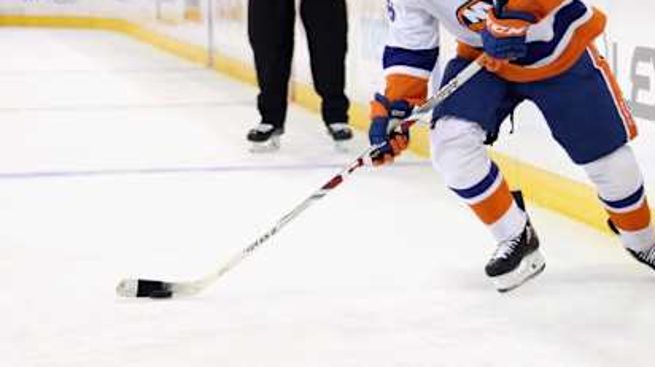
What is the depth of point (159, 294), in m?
6.705
